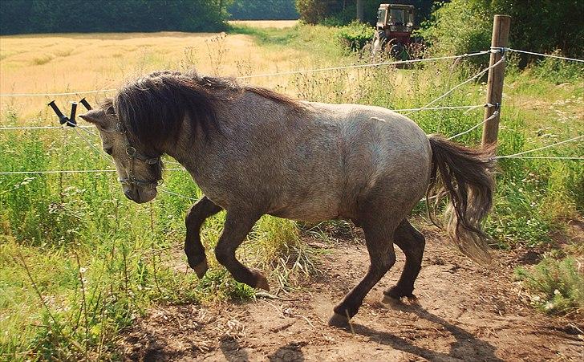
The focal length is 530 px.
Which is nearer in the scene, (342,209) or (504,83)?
(342,209)

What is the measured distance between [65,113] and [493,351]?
644 cm

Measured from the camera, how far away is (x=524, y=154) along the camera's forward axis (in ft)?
21.9

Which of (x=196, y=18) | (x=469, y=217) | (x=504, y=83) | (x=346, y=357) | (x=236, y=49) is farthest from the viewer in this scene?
(x=196, y=18)

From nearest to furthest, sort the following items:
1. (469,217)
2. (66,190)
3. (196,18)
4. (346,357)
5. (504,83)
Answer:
(346,357) < (469,217) < (66,190) < (504,83) < (196,18)

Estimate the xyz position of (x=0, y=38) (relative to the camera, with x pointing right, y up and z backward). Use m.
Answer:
(-26.58, 13.02, -48.38)

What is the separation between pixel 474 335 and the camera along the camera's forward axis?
3914mm

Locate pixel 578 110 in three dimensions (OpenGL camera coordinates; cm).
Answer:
(513, 126, -949)

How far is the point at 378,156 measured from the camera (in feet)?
12.4

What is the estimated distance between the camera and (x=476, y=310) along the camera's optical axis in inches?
171

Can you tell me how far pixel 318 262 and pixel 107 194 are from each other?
2.31 metres

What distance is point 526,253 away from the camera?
5371 mm

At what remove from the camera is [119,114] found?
346cm

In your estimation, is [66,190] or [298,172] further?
[66,190]

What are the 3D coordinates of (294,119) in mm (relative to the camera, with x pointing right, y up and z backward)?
(14, 436, -3799)

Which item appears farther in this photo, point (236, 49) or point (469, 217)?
point (236, 49)

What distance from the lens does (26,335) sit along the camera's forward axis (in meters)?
3.25

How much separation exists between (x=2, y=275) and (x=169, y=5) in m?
63.2

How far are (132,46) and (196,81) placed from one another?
120 feet

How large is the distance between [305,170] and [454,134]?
3.86 m

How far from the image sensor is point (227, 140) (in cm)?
360

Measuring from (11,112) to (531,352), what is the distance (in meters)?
6.64

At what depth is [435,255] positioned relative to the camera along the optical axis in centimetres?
536
